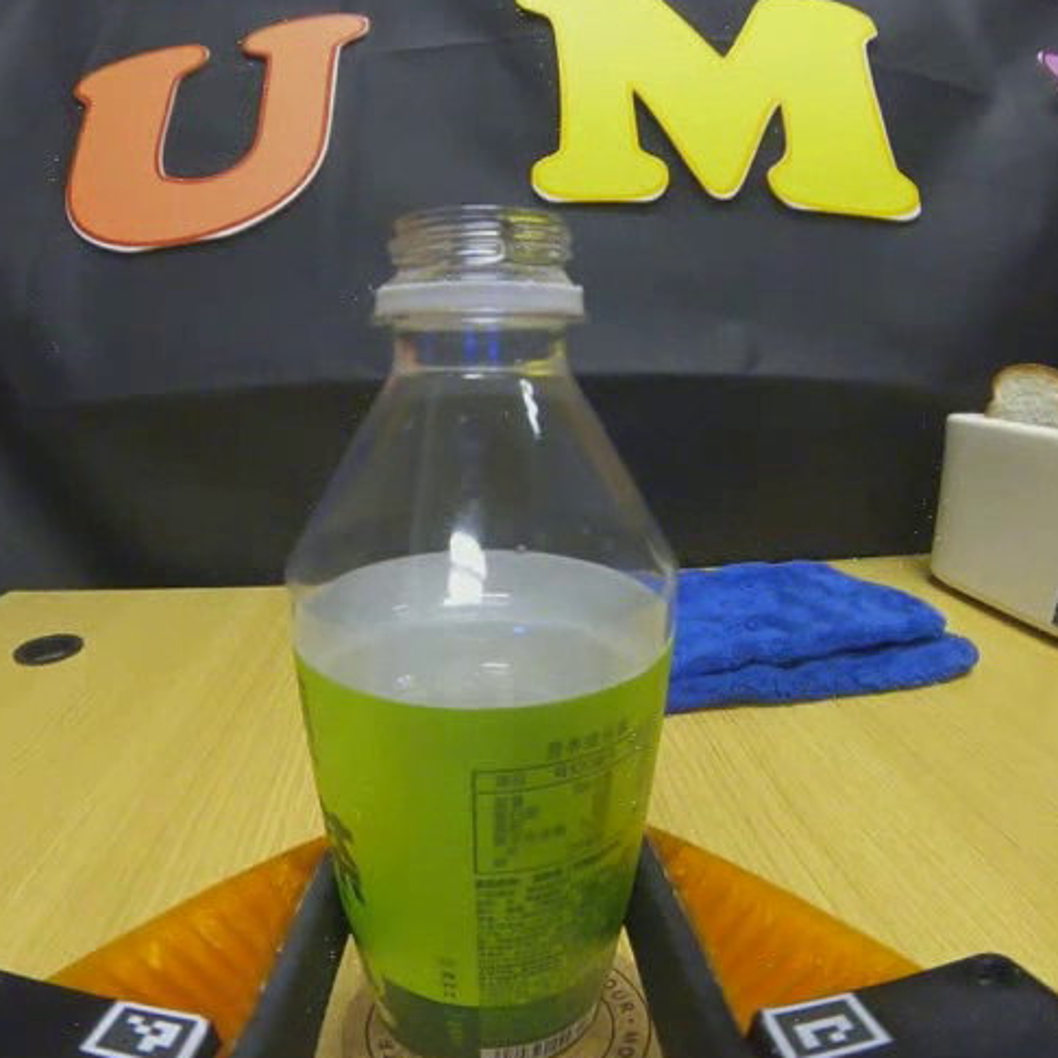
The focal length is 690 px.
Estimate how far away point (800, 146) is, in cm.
40.8
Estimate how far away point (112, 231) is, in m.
0.479
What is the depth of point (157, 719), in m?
0.329
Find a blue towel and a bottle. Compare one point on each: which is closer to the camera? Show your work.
Blue towel: pixel (793, 634), depth ≈ 33.1 cm
Bottle: pixel (484, 558), depth ≈ 9.3 cm
Comparison: 9.3 < 33.1
Closer: bottle
